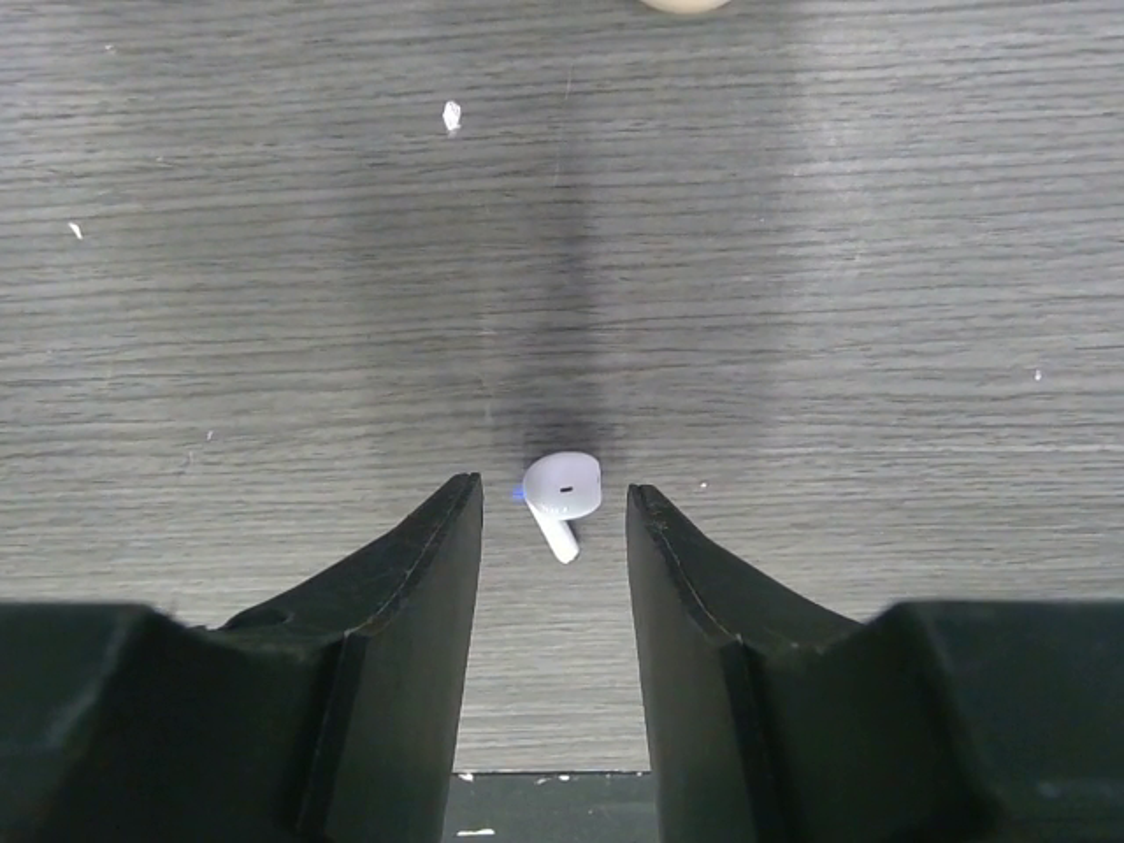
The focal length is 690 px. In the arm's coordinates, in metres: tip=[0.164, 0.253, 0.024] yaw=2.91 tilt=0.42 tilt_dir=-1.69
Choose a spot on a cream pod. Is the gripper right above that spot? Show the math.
Cream pod: pixel (564, 482)
Going straight down, the gripper lands at: (552, 501)
Error right in the picture: about 0.003 m
Error up in the picture: about 0.004 m
Picture right, in the arm's axes = (cos(yaw), sin(yaw)) = (cos(2.91), sin(2.91)) = (-0.973, 0.230)
Picture up, in the arm's axes = (-sin(yaw), cos(yaw)) = (-0.230, -0.973)
Move = error right * picture right + error up * picture up = 0.003 * (-0.973, 0.230) + 0.004 * (-0.230, -0.973) = (-0.004, -0.003) m
New position = tip + move = (0.164, 0.253) + (-0.004, -0.003) = (0.160, 0.250) m
Distance to move = sqrt((-0.004)^2 + (-0.003)^2) = 0.005 m
Lined up (within 0.02 m)? 0.005 < 0.02, so yes
